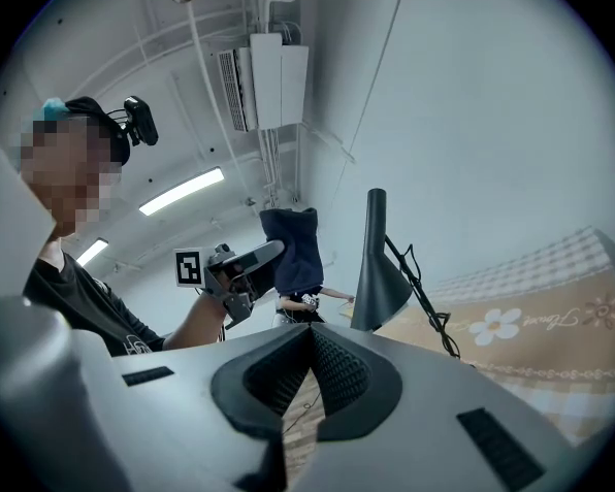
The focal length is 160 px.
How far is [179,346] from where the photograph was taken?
219 mm

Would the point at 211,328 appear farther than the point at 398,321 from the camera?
No

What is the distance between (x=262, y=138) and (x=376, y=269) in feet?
7.388

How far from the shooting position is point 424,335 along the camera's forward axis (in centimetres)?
48.7

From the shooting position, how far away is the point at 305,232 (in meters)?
0.269

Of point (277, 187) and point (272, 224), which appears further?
point (277, 187)

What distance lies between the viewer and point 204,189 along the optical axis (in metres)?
2.240

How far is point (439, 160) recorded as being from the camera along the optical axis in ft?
2.211

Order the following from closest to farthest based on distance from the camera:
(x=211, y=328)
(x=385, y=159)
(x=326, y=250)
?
(x=211, y=328)
(x=385, y=159)
(x=326, y=250)

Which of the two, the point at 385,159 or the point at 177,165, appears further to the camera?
the point at 177,165

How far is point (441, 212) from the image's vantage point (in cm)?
80.6

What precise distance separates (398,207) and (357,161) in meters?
0.615

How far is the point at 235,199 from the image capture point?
2.748m

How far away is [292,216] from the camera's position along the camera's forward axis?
254mm

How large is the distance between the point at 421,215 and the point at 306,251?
3.621ft

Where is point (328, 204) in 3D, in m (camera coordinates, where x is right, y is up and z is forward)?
(0.319, 0.626, 2.297)

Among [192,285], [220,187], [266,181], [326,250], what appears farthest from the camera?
[326,250]

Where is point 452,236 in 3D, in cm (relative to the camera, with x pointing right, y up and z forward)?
(92.8, 6.0, 77.8)

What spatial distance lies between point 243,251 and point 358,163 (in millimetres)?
2438

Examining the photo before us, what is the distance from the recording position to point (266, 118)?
136.4 cm

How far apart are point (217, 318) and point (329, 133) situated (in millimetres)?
1970

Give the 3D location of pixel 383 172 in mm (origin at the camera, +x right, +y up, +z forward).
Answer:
(624, 607, 1138)

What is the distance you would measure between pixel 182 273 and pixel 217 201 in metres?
2.902
